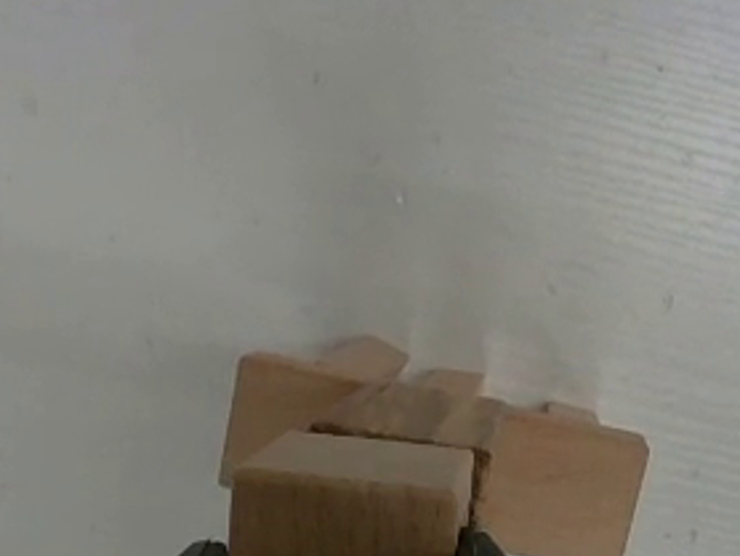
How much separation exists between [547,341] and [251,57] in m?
0.119

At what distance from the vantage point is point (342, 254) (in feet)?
1.030

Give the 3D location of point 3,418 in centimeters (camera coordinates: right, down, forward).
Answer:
(-11.7, 4.5, 33.3)

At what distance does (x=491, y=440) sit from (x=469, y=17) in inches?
5.65

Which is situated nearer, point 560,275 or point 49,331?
point 560,275

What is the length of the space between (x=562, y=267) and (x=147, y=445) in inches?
5.42

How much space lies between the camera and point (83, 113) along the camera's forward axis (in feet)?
1.069

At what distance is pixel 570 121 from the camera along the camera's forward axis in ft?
0.993

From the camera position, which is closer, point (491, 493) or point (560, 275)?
point (491, 493)

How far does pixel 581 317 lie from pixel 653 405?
0.033m

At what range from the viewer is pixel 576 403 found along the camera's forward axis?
0.304 m

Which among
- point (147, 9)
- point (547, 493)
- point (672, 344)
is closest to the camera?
point (547, 493)

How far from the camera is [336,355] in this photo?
0.311 metres

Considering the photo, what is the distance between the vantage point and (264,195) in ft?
1.041

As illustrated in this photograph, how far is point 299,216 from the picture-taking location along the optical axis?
31.6 centimetres

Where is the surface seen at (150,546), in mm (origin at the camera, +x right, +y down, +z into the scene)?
(-70, 85, 326)

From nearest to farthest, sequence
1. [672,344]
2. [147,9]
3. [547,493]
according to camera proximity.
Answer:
[547,493], [672,344], [147,9]

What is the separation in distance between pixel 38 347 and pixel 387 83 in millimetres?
134

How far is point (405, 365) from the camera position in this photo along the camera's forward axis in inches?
12.25

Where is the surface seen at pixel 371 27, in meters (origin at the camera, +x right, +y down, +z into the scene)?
(0.000, -0.070, 0.311)

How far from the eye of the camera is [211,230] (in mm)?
320

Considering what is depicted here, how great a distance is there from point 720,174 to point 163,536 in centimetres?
19.8

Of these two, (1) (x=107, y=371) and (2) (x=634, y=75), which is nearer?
(2) (x=634, y=75)
